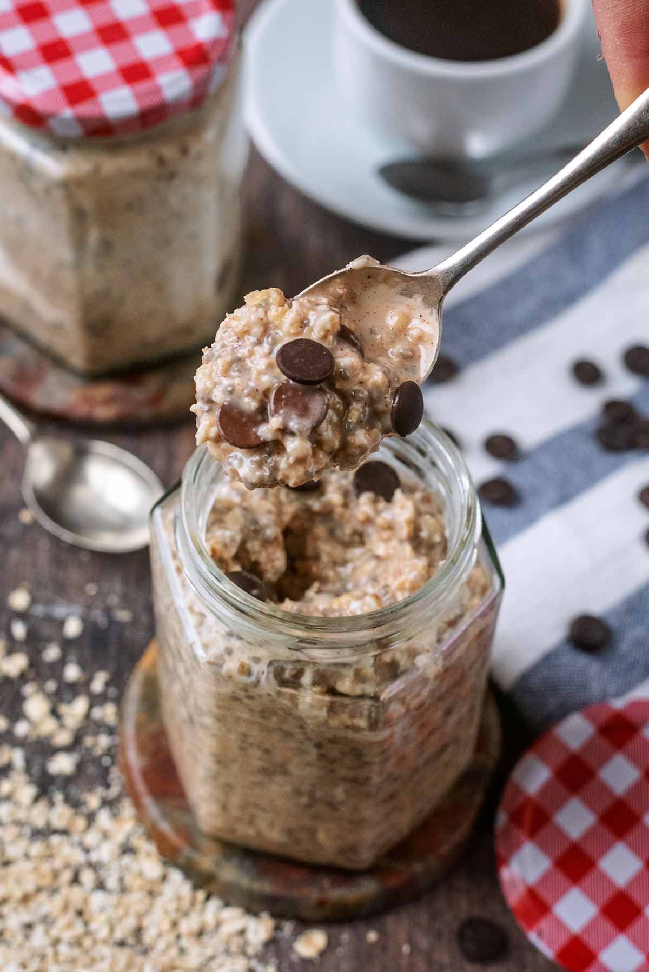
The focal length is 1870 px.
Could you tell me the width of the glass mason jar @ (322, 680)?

approx. 8.7 centimeters

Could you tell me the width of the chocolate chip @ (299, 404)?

approx. 1.2 centimeters

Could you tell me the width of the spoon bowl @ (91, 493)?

approx. 3.1 centimeters

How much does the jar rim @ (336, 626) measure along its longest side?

approx. 6.4 centimeters

